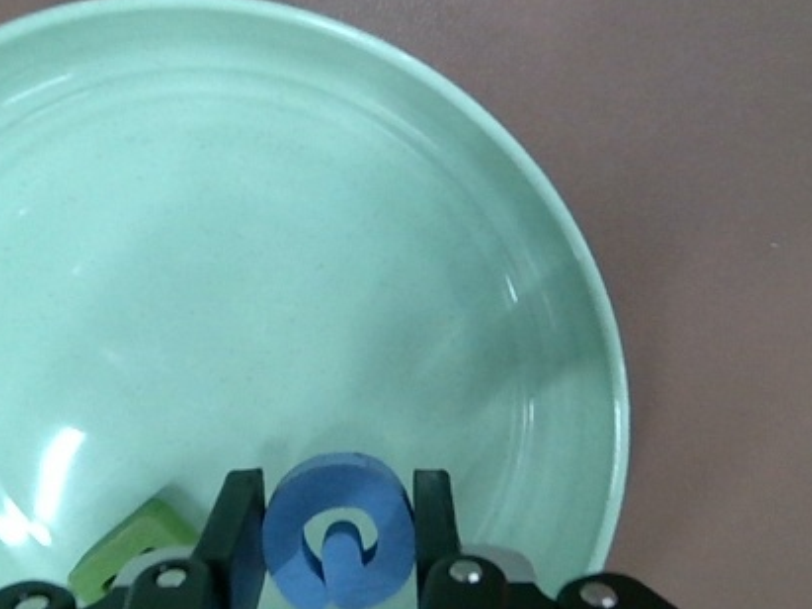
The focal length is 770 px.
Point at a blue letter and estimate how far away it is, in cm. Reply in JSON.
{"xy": [338, 534], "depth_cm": 14.8}
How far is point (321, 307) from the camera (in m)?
0.190
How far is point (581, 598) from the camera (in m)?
0.108
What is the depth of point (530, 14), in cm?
18.3
